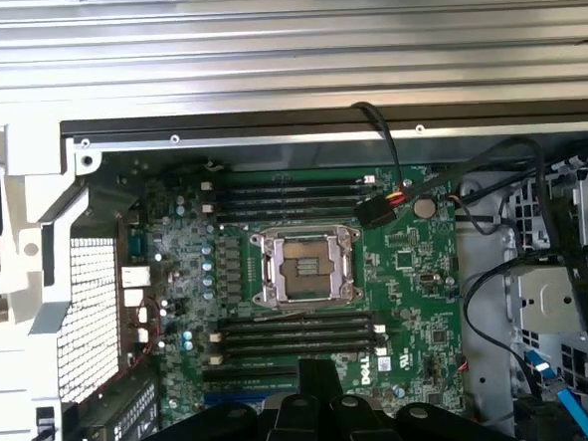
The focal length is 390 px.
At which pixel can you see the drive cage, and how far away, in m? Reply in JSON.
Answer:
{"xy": [557, 318], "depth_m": 0.290}

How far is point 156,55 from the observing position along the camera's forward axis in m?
0.39

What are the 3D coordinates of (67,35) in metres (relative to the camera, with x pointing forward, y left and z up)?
(0.389, 0.229, 0.187)

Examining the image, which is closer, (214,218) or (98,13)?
(214,218)

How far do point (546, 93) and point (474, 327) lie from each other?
9.80 inches

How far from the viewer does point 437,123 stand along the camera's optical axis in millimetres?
227

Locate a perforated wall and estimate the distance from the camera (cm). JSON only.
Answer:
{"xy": [88, 310], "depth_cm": 27.7}

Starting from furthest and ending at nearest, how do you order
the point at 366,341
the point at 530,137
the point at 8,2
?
the point at 8,2
the point at 366,341
the point at 530,137

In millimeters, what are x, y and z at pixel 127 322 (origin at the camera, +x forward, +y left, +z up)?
(343, 148, -90)

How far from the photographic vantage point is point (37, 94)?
0.39 metres

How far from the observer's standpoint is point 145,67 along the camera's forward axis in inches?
15.36

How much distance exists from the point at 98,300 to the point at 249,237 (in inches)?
5.41

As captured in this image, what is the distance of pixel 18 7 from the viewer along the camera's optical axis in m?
0.39

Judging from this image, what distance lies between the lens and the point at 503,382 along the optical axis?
382 millimetres

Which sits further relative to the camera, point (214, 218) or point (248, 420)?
point (214, 218)

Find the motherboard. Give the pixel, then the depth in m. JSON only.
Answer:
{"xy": [412, 268], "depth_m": 0.372}

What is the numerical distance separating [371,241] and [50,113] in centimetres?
34.3

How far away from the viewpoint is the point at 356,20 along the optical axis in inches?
15.79

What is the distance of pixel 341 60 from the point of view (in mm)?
398

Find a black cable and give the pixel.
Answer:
(391, 145)

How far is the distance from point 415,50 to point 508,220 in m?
0.20
